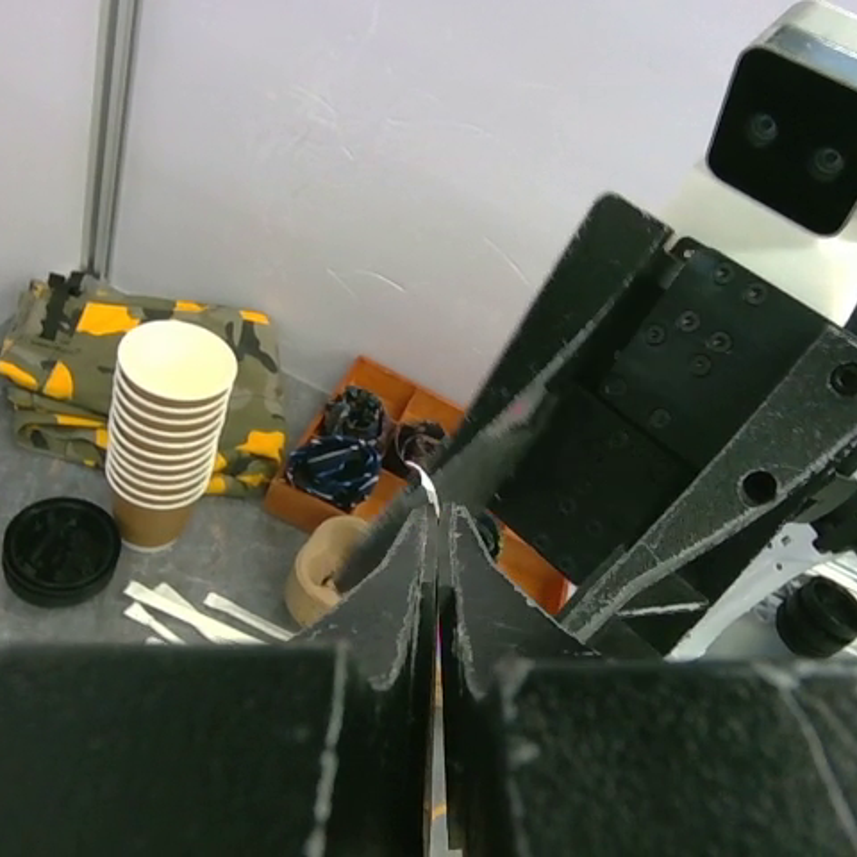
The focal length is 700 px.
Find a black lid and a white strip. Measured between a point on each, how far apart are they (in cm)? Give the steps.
Black lid: pixel (61, 543), depth: about 60.8 cm
White strip: pixel (215, 602), depth: about 66.3 cm
Gap across the image: about 13.4 cm
Depth gap = 66.3 - 60.8 = 5.5 cm
Total distance = sqrt(gap across the image^2 + depth gap^2) = sqrt(13.4^2 + 5.5^2) = 14.5 cm
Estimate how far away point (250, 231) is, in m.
0.860
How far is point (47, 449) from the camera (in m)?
0.700
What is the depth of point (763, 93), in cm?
16.7
